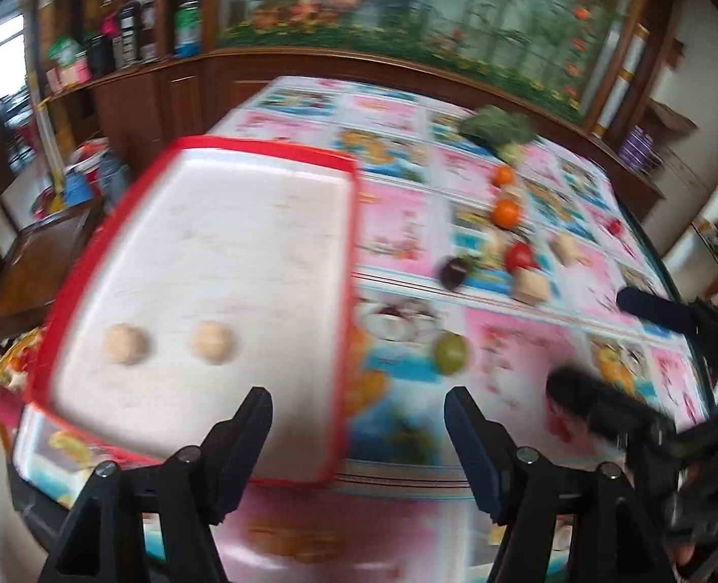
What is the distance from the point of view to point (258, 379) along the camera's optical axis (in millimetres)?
171

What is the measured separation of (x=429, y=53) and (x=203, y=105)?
3.271 ft

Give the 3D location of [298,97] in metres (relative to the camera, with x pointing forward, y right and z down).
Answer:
(0.465, -0.105, -0.342)

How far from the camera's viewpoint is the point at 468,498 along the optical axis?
146mm

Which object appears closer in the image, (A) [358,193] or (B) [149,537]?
(B) [149,537]

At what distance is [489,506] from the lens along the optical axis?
0.062 meters

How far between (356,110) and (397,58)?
86.1 centimetres

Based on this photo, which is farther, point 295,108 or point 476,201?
point 295,108

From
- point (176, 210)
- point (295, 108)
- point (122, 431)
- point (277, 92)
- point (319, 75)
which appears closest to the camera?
point (122, 431)

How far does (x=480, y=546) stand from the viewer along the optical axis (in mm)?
126

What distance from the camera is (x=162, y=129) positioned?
1071 millimetres

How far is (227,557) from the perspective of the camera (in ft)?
0.349

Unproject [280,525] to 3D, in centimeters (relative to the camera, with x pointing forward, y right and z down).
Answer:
(12.4, -4.1, 12.1)

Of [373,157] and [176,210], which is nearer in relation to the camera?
[176,210]

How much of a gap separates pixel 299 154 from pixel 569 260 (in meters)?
0.312

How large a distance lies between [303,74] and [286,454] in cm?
134.2

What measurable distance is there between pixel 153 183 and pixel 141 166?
1411 millimetres

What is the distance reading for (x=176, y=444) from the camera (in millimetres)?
136

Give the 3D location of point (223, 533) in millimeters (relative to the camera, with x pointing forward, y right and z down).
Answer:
(115, -72, 125)

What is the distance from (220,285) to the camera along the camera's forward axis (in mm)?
204

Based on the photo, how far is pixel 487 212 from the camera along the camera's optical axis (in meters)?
0.331

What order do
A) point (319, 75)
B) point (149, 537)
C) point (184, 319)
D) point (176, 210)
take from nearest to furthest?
point (149, 537) < point (184, 319) < point (176, 210) < point (319, 75)

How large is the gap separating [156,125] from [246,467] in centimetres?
152.9
